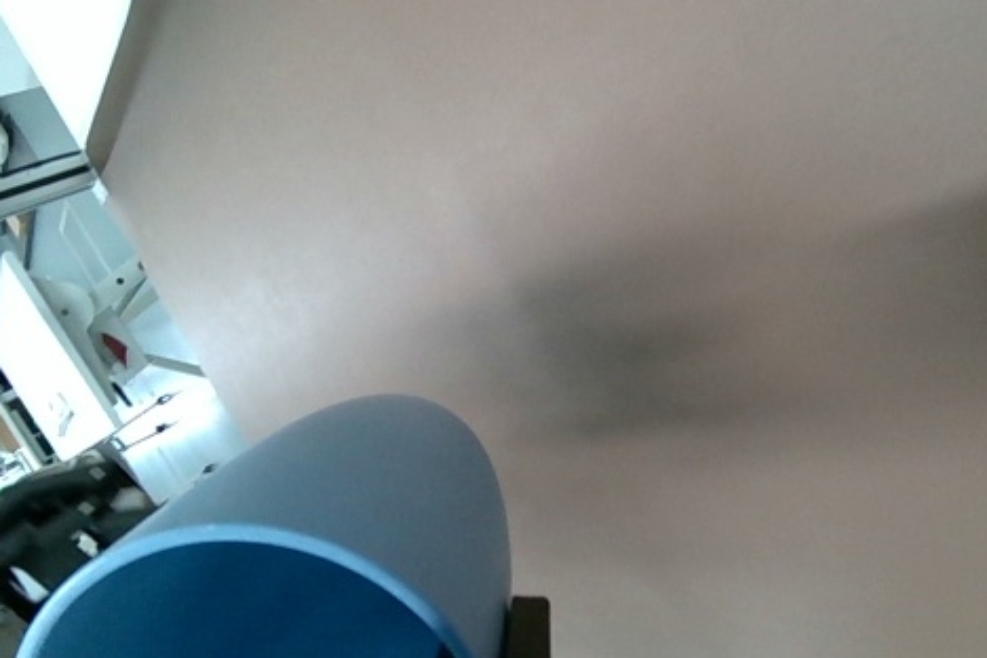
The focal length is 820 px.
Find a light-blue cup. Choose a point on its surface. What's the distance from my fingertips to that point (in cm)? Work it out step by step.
Where the fingertips would meet: at (508, 646), depth ≈ 16.4 cm
Light-blue cup: at (306, 578), depth ≈ 20.5 cm
Ahead = object depth - fingertip depth = 20.5 - 16.4 = 4.1 cm
Right of the fingertips ≈ -5.4 cm
Down from the fingertips ≈ -0.2 cm
Total distance = sqrt(ahead^2 + right^2 + down^2) = sqrt(4.1^2 + (-5.4)^2 + (-0.2)^2) = 6.8 cm
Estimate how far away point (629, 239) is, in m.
0.443
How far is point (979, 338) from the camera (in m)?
0.329
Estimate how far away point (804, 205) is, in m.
0.358
